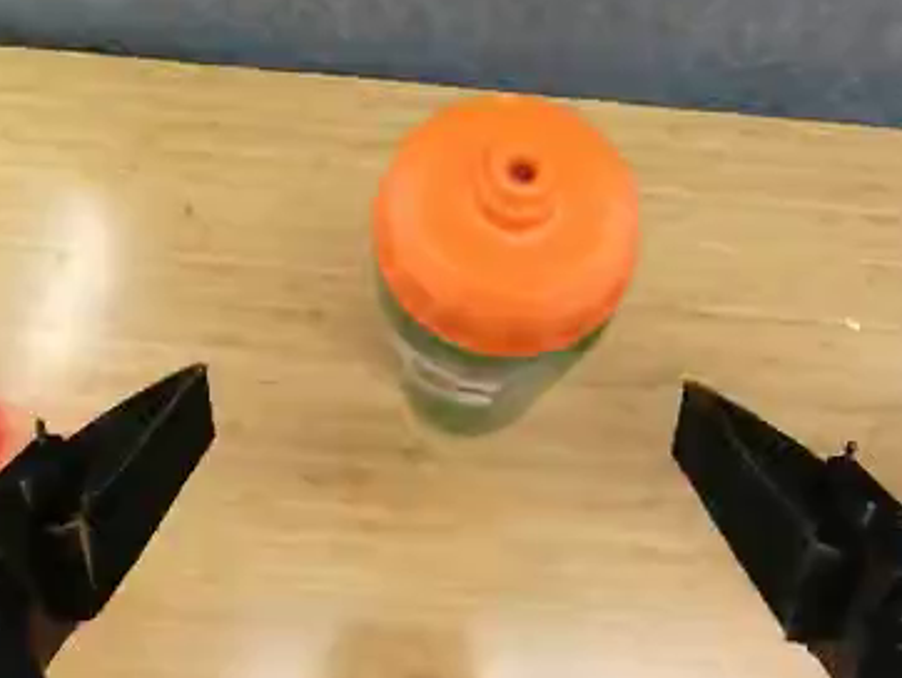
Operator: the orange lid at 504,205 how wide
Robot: about 67mm
